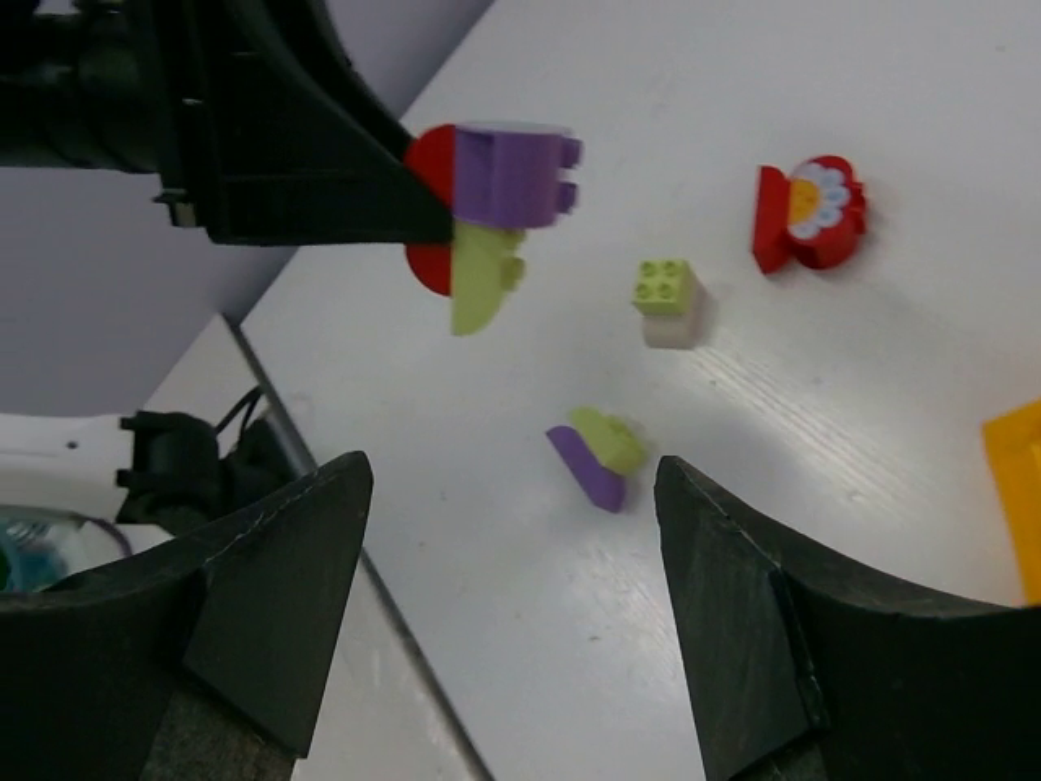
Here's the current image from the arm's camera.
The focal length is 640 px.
Q: Would the purple brick at 605,487 have a bigger row number than the yellow-green stud brick at 662,288 in an image array where row 0 is the top?
A: no B: yes
A: B: yes
Q: If this photo were turned upside down, which would then appear higher in it: the purple brick at 605,487 or the yellow-green stud brick at 662,288?
A: the purple brick B: the yellow-green stud brick
A: A: the purple brick
